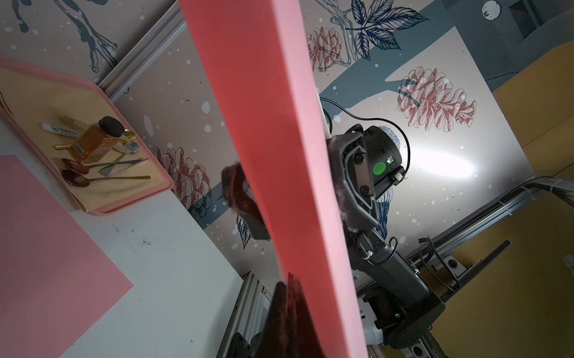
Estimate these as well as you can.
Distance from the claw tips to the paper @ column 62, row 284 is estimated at 0.414 metres.
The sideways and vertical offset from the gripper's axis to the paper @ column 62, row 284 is 0.340 metres to the left and 0.190 metres down.
